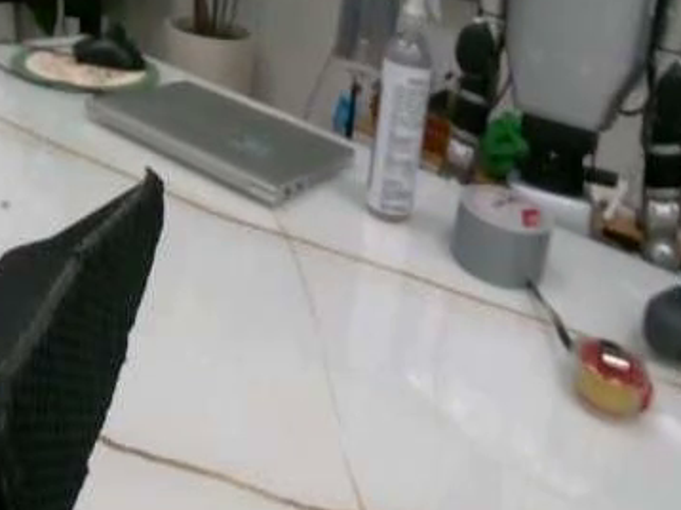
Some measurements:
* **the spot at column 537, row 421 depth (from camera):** 0.476 metres
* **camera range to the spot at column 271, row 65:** 2.945 metres
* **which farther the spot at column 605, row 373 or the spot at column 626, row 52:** the spot at column 626, row 52
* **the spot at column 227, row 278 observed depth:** 0.560 metres
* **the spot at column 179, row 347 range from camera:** 0.476 metres
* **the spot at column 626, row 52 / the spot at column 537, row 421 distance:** 0.488 metres
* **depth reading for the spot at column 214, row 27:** 2.796 metres
